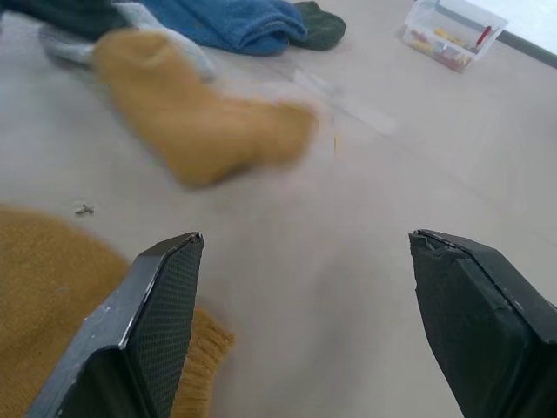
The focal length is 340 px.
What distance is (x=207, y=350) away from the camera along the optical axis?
135 mm

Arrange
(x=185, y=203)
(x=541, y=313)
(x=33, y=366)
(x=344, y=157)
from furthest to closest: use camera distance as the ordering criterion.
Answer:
(x=344, y=157) > (x=185, y=203) > (x=33, y=366) > (x=541, y=313)

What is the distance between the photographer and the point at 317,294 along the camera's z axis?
0.564 ft

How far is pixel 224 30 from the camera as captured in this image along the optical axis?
0.32 metres

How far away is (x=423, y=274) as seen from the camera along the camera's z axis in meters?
0.09

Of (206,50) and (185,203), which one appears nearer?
(185,203)

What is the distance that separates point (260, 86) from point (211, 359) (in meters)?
0.23

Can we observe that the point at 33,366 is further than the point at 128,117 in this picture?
No

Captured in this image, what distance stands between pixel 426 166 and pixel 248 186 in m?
0.15

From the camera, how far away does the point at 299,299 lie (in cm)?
16.9

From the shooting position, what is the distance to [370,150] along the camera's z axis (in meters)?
0.27

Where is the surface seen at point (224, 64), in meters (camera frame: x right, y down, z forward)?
(-0.043, -0.128, 0.304)

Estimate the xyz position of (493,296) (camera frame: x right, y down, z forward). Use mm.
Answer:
(41, 17, 64)

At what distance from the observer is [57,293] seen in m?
0.14

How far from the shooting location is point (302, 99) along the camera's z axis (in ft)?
0.98

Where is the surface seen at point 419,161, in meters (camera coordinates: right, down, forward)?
(0.120, -0.038, 0.281)

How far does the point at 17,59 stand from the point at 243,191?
0.19m

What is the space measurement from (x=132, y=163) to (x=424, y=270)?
0.17 meters

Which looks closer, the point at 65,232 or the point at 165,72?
the point at 65,232

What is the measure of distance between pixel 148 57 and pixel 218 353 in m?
0.18

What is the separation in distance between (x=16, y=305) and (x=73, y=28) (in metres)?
0.20

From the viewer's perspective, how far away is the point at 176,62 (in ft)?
0.72

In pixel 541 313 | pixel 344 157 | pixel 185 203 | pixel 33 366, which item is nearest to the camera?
pixel 541 313
